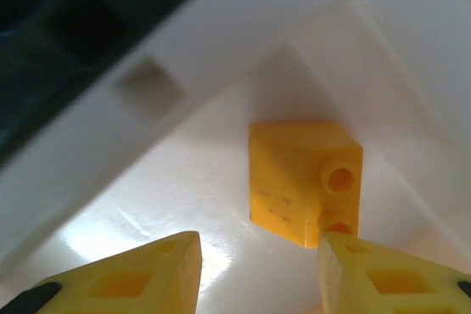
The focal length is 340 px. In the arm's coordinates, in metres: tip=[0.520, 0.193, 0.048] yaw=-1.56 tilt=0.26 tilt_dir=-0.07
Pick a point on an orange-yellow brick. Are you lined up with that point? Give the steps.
Orange-yellow brick: pixel (303, 177)
Spot straight below the gripper: (258, 218)
Gap right in the picture ≈ 0.011 m
Gap up in the picture ≈ 0.020 m
Picture right, in the arm's axes = (cos(yaw), sin(yaw)) = (cos(-1.56), sin(-1.56)) = (0.011, -1.000)
Picture up, in the arm's axes = (-sin(yaw), cos(yaw)) = (1.000, 0.011)
Move = gap right * picture right + gap up * picture up = 0.011 * (0.011, -1.000) + 0.020 * (1.000, 0.011) = (0.020, -0.011) m
Target = tip + move = (0.520, 0.193) + (0.020, -0.011) = (0.540, 0.182) m
Distance to move = sqrt(0.020^2 + (-0.011)^2) = 0.023 m
Lined up (within 0.02 m)? 0.023 >= 0.02, so no
